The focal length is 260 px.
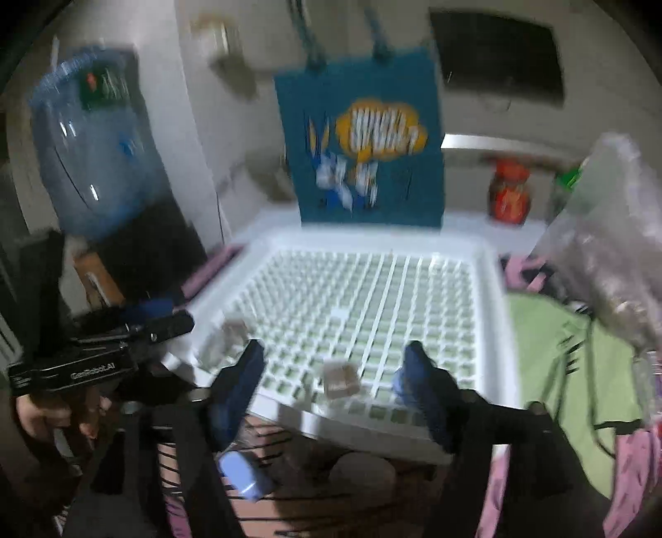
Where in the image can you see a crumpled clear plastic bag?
[608, 232]

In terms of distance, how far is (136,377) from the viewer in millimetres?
224

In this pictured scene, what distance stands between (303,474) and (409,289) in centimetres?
20.4

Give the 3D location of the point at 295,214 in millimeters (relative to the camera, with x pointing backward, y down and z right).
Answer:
(-518, -132, -79)

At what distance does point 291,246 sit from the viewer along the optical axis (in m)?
0.371

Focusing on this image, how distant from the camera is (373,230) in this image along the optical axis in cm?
33.0

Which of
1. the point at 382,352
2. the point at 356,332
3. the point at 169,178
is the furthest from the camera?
the point at 169,178

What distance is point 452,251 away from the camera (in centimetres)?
28.6

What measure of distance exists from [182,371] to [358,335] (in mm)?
166

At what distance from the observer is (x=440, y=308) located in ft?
0.765

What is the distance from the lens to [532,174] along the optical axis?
0.338 meters

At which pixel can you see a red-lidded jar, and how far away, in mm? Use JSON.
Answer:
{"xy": [510, 195], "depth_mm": 327}

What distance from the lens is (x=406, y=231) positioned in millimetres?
316

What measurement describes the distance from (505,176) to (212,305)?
0.474m

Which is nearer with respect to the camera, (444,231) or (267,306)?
(267,306)

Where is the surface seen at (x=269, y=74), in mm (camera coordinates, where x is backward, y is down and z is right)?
(-527, -568, -178)

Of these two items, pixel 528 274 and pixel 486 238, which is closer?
pixel 528 274

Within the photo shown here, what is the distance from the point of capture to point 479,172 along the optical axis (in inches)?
15.24

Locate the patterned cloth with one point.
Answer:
[579,373]

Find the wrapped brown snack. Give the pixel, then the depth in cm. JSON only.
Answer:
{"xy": [340, 378], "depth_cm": 17.2}

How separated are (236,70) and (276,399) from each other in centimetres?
66.3
